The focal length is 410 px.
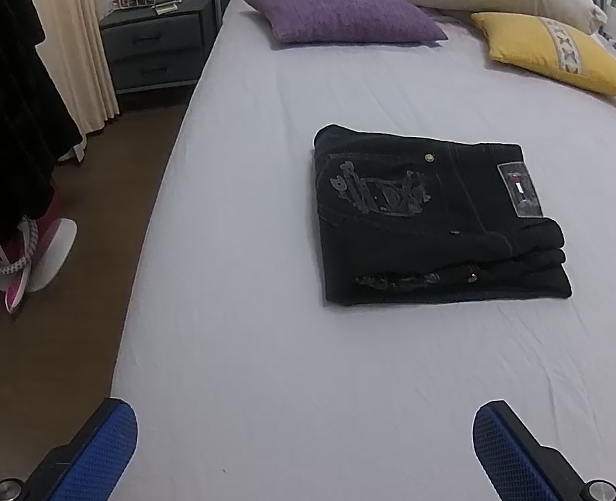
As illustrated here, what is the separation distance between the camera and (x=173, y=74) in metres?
2.186

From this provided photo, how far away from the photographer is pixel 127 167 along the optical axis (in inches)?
71.27

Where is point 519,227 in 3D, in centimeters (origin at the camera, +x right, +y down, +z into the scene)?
(20.5, -2.7, 36.4)

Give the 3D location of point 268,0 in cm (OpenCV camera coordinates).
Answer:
(-10.3, -67.1, 95.7)

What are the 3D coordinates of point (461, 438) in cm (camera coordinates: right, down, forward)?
(10.3, 12.3, 24.1)

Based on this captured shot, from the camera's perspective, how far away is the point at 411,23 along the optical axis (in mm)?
948

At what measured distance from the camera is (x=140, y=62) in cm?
214.1

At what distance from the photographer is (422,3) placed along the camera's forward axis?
1367mm

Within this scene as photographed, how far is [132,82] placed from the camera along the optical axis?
2.215m

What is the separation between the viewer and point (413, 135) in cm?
56.0

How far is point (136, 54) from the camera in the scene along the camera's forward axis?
209.8 cm

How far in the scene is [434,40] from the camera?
0.983 meters
